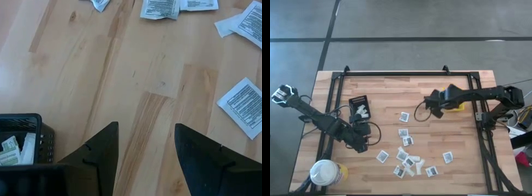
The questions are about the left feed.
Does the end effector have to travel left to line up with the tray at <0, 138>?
yes
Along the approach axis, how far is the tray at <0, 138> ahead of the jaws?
It's 98 millimetres.
